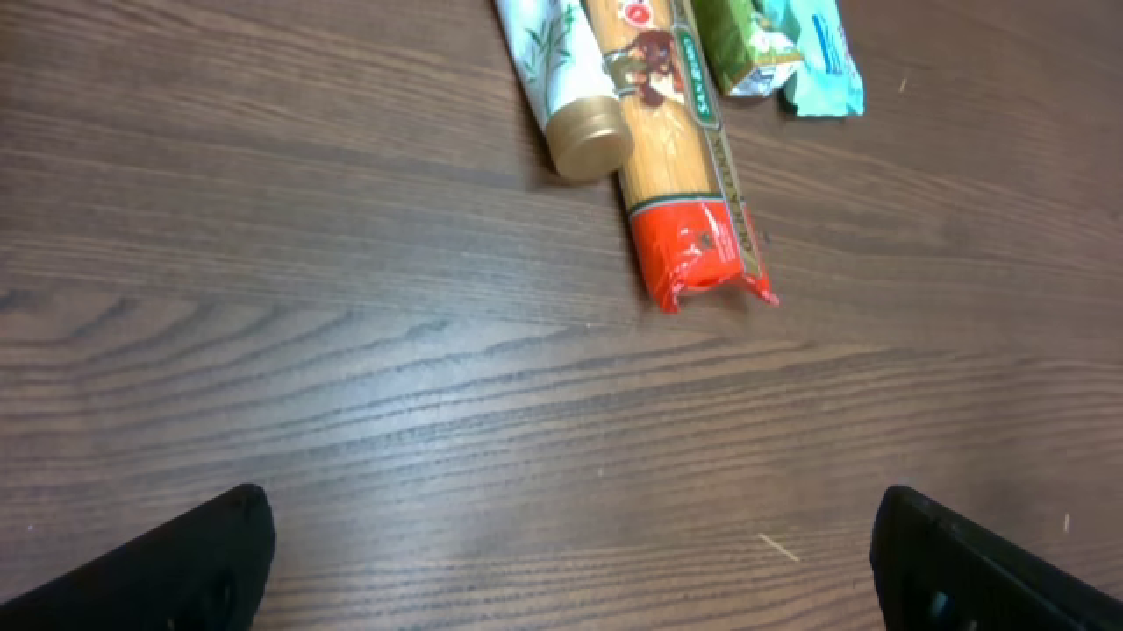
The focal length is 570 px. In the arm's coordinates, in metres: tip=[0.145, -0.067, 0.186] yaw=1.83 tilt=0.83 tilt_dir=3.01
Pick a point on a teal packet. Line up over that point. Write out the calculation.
Teal packet: pixel (825, 93)
Where the gripper would land: (400, 496)
Gap right in the picture ~ 0.288 m
Gap up in the picture ~ 0.299 m
Picture right, in the arm's axes = (cos(yaw), sin(yaw)) = (cos(1.83), sin(1.83)) = (-0.256, 0.967)
Picture up, in the arm's axes = (-sin(yaw), cos(yaw)) = (-0.967, -0.256)
Move = gap right * picture right + gap up * picture up = 0.288 * (-0.256, 0.967) + 0.299 * (-0.967, -0.256) = (-0.363, 0.202) m
New position = tip + move = (0.145, -0.067) + (-0.363, 0.202) = (-0.218, 0.135) m
Distance to move = sqrt((-0.363)**2 + 0.202**2) = 0.415 m
Lined up already (within 0.02 m)? 0.415 >= 0.02, so no
